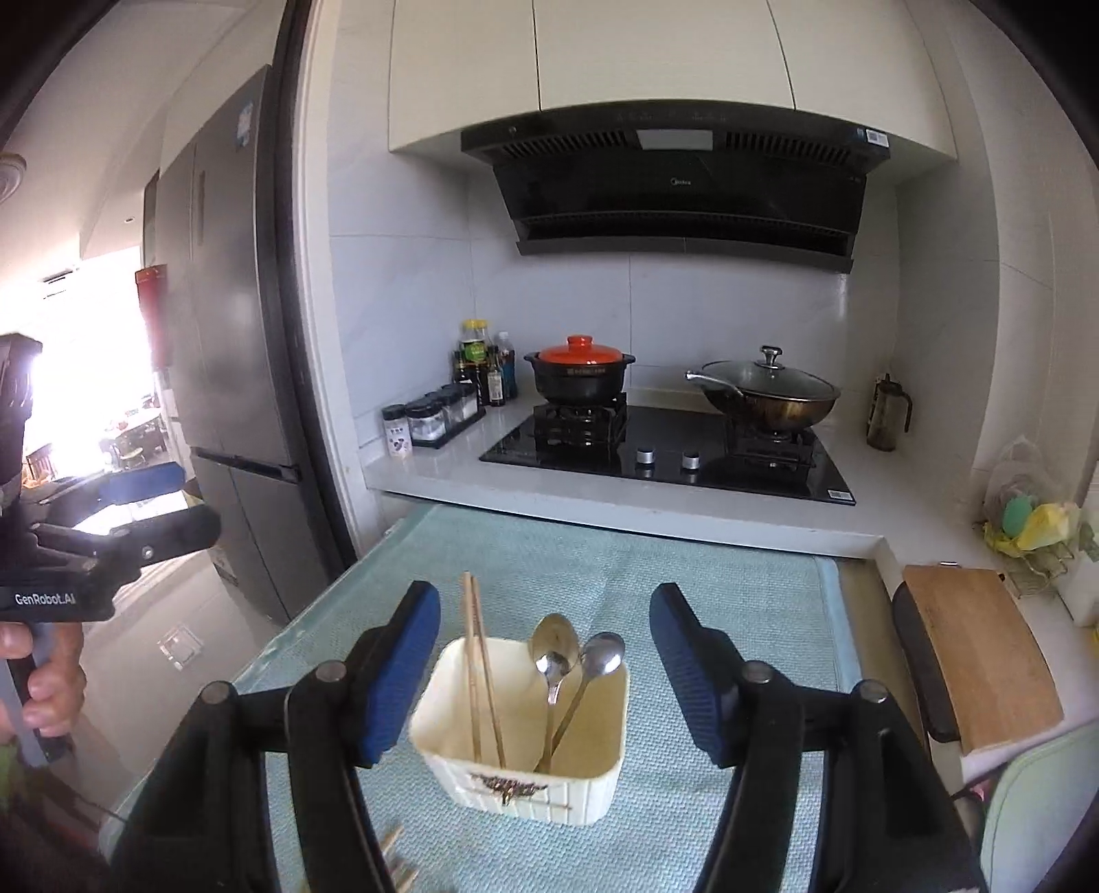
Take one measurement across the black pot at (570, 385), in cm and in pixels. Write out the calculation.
Physical size: about 19.6 cm
Edges: (534, 378), (623, 380)
Size in pixels = sqrt((623 - 534)^2 + (380 - 378)^2) = 89 px
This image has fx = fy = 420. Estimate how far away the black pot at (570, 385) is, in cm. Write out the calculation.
Depth = focal length * physical size / size in pixels = 420 * 19.6 / 89 = 92.5 cm
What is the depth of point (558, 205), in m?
0.88
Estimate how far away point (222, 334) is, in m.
0.81
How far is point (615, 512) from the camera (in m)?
0.69
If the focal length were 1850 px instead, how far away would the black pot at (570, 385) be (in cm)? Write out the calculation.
Depth = focal length * physical size / size in pixels = 1850 * 19.6 / 89 = 407.4 cm
